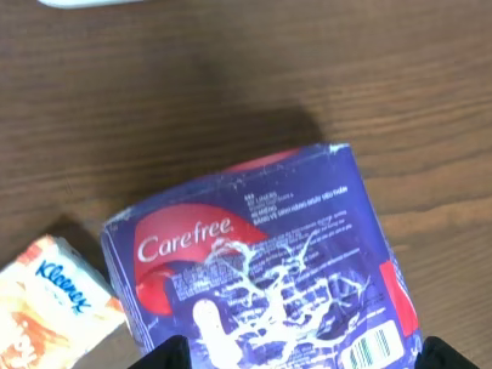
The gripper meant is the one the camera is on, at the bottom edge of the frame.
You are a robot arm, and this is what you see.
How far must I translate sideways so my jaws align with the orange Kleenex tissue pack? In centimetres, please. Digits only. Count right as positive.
-12
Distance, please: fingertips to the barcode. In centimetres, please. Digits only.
10
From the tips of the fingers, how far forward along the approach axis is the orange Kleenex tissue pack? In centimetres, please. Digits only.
6
